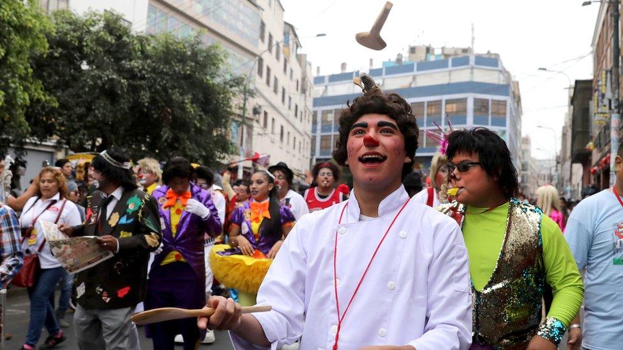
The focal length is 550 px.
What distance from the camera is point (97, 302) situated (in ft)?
14.1

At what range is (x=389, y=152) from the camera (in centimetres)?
213

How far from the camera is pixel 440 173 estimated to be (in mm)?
5012

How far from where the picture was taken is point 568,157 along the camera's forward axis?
73000mm

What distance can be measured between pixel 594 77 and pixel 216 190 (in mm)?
39410

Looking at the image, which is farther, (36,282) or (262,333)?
(36,282)

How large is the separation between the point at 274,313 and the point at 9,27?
13041mm

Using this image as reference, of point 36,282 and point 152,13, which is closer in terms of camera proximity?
point 36,282

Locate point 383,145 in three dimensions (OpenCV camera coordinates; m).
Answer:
(0.28, -0.11, 2.13)

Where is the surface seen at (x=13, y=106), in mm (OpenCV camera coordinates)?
(-7352, -1702, 13648)

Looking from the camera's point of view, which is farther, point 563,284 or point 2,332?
point 2,332

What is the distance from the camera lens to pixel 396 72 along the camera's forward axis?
6738cm

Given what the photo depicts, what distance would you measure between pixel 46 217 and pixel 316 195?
12.5 feet

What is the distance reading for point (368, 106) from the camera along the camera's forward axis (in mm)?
2242

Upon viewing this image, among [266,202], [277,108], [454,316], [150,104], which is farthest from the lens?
[277,108]

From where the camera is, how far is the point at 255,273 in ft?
17.9

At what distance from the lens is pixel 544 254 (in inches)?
114

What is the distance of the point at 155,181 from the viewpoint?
791 cm

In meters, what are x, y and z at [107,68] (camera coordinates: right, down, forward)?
(-6.62, -3.46, 17.94)

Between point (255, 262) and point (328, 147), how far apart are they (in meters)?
65.4

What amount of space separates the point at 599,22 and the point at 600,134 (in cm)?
1073

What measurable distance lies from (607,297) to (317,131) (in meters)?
68.4

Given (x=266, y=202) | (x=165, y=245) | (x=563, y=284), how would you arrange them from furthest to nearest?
(x=266, y=202) → (x=165, y=245) → (x=563, y=284)
